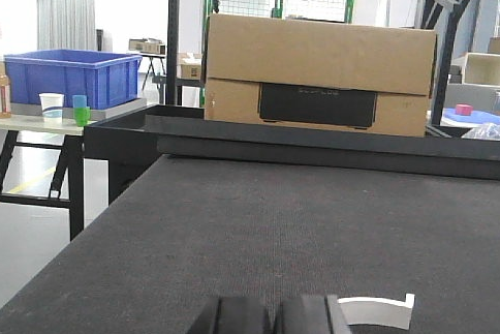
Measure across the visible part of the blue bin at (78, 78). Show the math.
Physical size ≈ 44.3 cm
Opposite edges: (6, 73), (138, 83)
Apparent size = sqrt((138 - 6)^2 + (83 - 73)^2) = 132 px
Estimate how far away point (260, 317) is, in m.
0.099
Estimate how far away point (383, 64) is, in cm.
101.0
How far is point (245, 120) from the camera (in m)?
1.031
